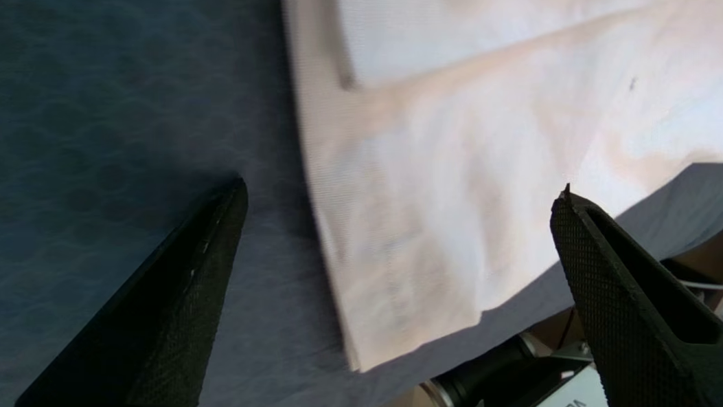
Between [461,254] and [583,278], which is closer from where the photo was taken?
[583,278]

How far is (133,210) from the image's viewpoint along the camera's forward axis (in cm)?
9.8

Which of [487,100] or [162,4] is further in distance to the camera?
[487,100]

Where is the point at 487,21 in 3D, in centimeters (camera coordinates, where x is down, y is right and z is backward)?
(-5.0, 3.5, -12.5)

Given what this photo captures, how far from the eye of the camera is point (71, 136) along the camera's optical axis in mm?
84

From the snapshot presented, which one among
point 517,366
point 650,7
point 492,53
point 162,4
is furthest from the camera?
point 517,366

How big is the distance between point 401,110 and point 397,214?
0.032 m

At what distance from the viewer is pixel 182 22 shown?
0.088m

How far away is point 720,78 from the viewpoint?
0.854 ft

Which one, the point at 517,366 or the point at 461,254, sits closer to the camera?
the point at 461,254

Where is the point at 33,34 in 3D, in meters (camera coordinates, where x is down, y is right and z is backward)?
(-0.028, -0.054, -0.074)

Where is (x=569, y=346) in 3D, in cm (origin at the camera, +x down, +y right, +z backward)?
(18.3, 26.6, -56.5)

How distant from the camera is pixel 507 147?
158 millimetres

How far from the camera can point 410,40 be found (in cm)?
10.9

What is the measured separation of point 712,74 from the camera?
25.3 centimetres

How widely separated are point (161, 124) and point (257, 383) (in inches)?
3.73

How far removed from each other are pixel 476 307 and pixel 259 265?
8.8 cm

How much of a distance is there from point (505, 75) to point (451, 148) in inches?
1.19

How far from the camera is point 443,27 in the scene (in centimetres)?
11.4

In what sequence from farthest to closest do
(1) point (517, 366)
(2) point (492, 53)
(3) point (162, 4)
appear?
(1) point (517, 366) → (2) point (492, 53) → (3) point (162, 4)

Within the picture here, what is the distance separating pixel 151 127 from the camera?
0.304 feet

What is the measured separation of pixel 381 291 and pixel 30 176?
3.93 inches

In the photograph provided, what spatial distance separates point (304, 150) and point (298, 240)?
0.094ft
